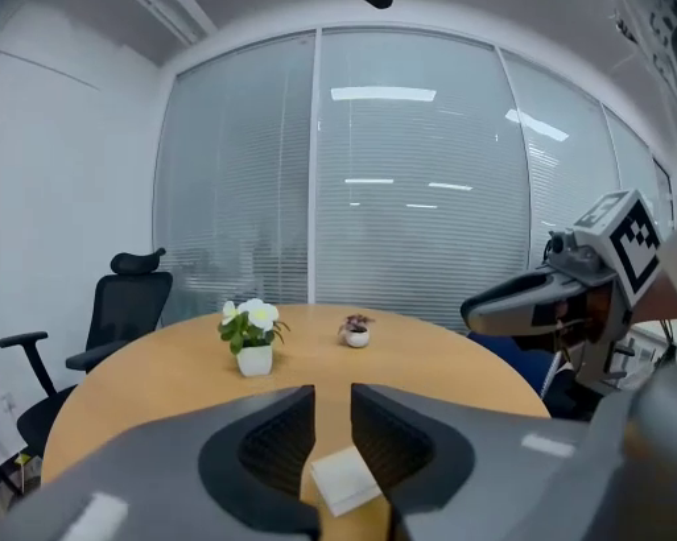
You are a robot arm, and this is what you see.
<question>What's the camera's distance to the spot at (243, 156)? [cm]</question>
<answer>92.3</answer>
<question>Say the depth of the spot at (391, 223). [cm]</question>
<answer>88.1</answer>
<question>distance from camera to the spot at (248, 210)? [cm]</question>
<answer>94.6</answer>
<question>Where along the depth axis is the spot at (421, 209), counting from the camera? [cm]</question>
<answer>86.1</answer>
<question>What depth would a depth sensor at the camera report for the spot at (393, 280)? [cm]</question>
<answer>90.2</answer>
